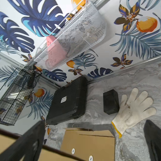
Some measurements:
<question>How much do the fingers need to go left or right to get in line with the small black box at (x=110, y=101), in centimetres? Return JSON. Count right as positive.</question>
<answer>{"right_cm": 7.6}</answer>
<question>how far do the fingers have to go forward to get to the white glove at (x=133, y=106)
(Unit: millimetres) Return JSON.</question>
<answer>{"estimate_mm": 284}</answer>
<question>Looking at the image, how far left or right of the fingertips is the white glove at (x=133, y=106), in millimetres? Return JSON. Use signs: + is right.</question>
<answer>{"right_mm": 173}</answer>
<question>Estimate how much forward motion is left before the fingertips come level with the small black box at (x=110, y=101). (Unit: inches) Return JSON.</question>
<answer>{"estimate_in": 13.1}</answer>
